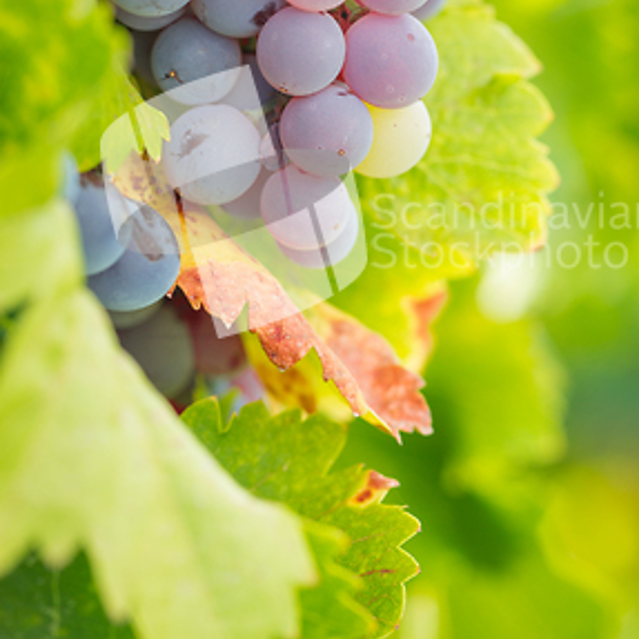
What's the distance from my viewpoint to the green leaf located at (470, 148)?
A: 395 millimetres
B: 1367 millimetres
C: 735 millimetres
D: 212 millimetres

D

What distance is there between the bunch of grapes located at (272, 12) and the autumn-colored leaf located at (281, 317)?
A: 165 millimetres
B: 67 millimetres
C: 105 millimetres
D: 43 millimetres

D

